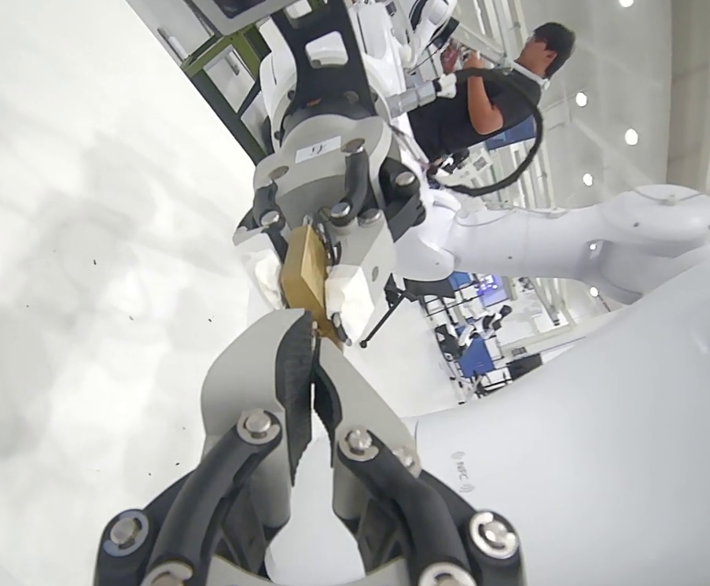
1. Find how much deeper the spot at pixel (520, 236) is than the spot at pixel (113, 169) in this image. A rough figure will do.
17 cm
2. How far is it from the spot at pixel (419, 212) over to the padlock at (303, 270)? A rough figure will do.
7 cm
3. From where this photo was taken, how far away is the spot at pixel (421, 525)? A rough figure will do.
7 cm
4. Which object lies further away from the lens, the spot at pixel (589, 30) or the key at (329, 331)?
the spot at pixel (589, 30)
